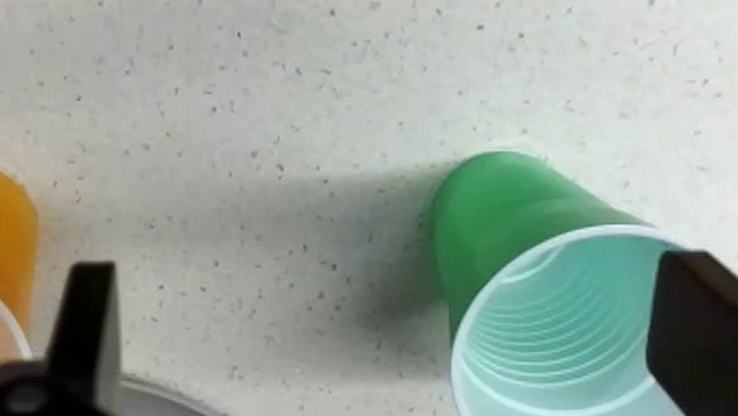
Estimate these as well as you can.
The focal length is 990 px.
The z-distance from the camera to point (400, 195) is 423 mm.
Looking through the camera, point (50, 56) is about 377 mm away.
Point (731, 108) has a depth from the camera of 430 mm.
